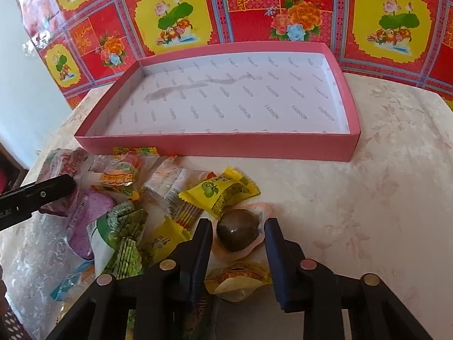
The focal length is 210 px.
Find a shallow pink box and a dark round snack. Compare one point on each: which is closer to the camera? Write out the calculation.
Shallow pink box: at (280, 100), depth ~ 20.9 cm
Dark round snack: at (238, 225), depth ~ 11.9 cm
Comparison: 11.9 < 20.9
Answer: dark round snack
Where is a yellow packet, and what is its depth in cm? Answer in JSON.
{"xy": [228, 189], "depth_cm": 13.7}
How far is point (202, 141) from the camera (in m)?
0.158
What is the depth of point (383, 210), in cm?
12.6
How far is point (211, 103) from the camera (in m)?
0.222
